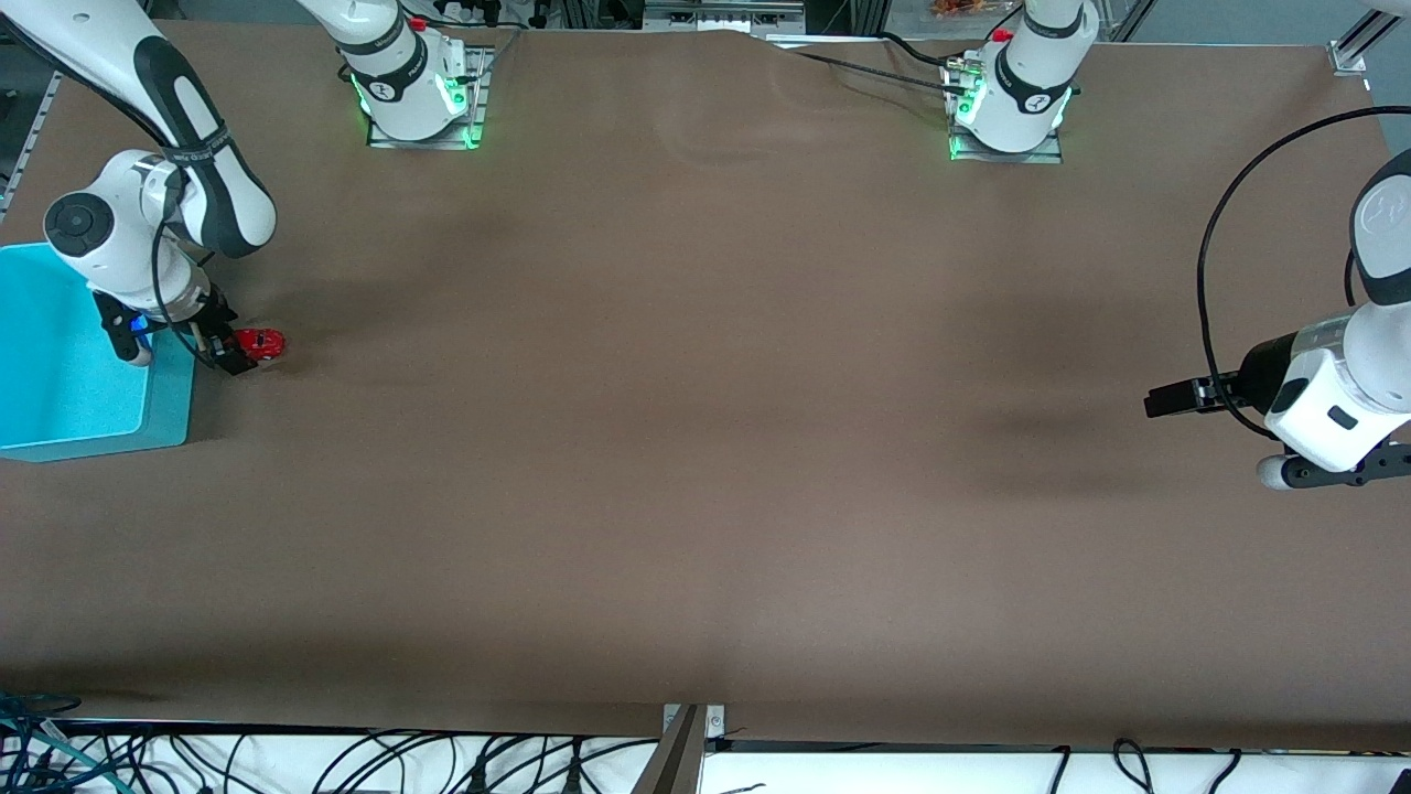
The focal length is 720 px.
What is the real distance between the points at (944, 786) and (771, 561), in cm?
36.1
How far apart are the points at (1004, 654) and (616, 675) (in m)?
0.532
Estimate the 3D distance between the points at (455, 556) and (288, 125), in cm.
83.7
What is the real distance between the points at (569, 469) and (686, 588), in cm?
24.5
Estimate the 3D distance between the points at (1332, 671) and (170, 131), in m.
1.583
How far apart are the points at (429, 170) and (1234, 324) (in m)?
1.349
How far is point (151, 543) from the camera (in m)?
1.037
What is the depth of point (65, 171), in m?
1.248
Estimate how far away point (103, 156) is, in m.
1.260
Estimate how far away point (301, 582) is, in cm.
101.6
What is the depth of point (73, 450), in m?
1.064
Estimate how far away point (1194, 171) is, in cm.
123.0
